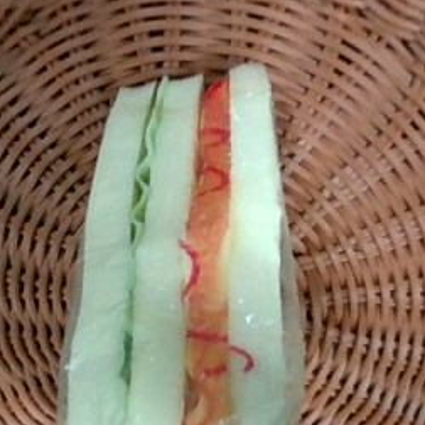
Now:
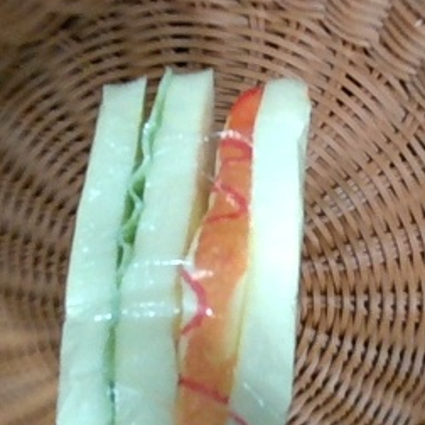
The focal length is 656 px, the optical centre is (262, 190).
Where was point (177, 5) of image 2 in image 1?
out of view
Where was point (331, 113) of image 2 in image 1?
[330, 85]
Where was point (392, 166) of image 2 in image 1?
[404, 136]
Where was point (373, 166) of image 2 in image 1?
[383, 138]
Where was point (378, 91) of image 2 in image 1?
[379, 56]
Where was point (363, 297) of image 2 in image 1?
[388, 287]
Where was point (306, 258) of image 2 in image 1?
[319, 250]
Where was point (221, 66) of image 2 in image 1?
[202, 46]
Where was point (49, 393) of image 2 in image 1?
out of view
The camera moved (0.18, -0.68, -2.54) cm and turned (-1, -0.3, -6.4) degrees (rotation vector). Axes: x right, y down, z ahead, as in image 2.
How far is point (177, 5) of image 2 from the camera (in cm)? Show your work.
Same point in image 1: out of view, so can't triangulate
Depth ≈ 22.9 cm
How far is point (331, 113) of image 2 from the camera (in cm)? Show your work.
Same point in image 1: (330, 85)
Lens distortion: small
Without the rotation = (330, 85) rotated by (1, 0.3, 6.4) degrees = (346, 82)
Disparity in y = 82 − 113 = -31 px
Pixels from centre = 82 − 190 = -108 px
Depth = (focal length × move down − pixels from centre × move ahead) ÷ disparity = (656 × (-0.68) − (-108) × (-2.54)) ÷ (-31) = (-446.08 − 274.32) ÷ (-31) = -720.4 ÷ (-31) = 23.2 cm
